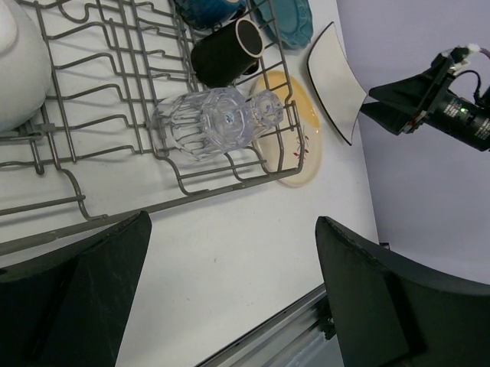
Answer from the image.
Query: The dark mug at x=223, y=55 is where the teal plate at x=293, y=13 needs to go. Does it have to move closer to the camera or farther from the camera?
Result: closer
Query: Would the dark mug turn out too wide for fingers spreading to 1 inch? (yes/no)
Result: yes
